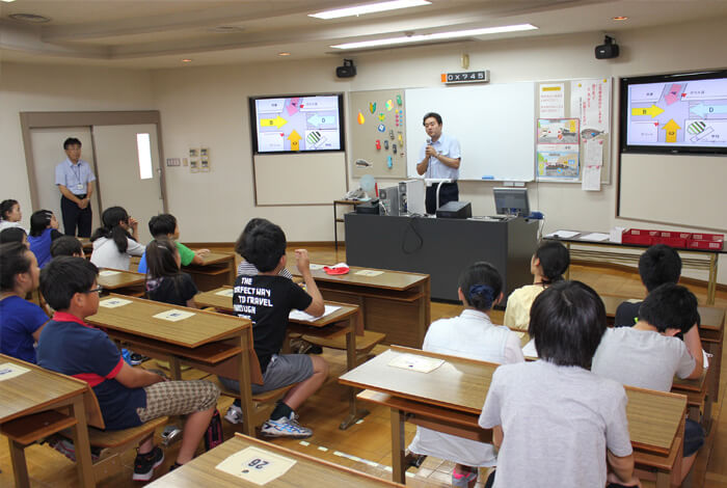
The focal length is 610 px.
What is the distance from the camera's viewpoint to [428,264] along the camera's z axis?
5.82 metres

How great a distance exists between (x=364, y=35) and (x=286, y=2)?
1311mm

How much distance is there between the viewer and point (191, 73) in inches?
350

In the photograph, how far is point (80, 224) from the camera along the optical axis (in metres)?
7.96

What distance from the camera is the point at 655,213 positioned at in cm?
649

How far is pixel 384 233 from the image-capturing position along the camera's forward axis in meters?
6.01

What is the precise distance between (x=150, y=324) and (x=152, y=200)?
21.5 ft

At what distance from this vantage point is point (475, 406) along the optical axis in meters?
2.04

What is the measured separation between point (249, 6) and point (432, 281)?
3.10m

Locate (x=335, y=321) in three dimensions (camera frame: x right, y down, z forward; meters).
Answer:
(-0.16, 0.46, 3.58)

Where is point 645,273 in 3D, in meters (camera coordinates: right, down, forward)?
(1.41, 0.15, 3.05)

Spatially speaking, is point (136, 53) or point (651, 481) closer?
point (651, 481)

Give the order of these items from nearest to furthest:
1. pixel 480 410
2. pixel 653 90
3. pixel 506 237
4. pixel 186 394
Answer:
pixel 480 410 → pixel 186 394 → pixel 506 237 → pixel 653 90

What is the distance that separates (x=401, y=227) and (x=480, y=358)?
350cm

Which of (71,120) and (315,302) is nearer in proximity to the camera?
(315,302)

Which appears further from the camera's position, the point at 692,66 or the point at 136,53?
the point at 136,53

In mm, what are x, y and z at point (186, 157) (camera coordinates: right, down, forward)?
(-2674, -1309, 9188)

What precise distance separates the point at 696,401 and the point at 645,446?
39.1 inches

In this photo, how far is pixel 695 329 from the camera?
2.60m

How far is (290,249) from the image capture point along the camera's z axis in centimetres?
885

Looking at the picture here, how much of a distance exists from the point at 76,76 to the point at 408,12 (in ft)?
15.4

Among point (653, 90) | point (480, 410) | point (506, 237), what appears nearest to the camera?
point (480, 410)

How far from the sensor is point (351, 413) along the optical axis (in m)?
3.52
